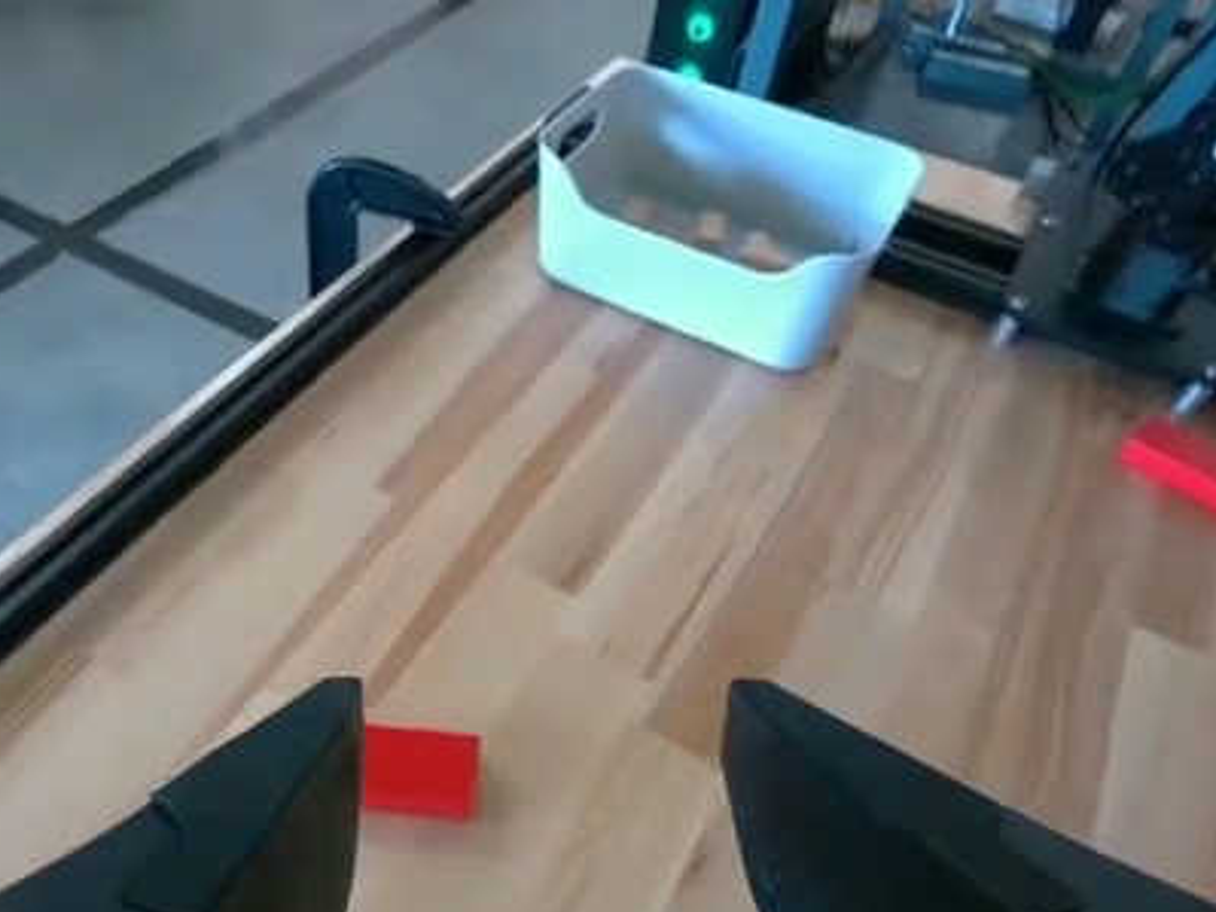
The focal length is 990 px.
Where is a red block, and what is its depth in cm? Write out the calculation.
Pixel: (419, 761)
Opposite edges: (416, 812), (424, 730)
Apparent span = √((424 - 416)² + (812 - 730)²) = 82 px
Physical span ≈ 3.1 cm
Depth = focal length × physical span / apparent span = 990 × 3.1 / 82 = 37.4 cm
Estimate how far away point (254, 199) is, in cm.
228.5
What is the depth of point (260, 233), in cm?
219.1
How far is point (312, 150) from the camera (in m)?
2.45
